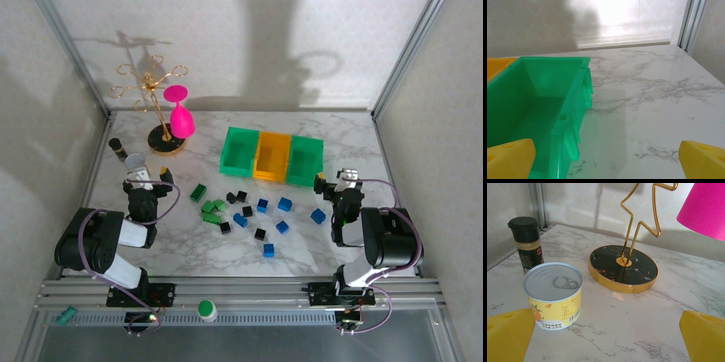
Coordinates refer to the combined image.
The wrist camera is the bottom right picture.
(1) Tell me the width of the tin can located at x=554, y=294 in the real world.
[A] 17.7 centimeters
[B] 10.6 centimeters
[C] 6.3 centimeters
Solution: C
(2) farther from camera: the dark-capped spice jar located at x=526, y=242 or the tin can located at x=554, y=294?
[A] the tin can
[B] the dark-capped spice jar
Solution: B
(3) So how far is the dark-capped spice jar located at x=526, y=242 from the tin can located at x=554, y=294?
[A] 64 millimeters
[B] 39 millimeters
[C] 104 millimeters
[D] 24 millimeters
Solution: C
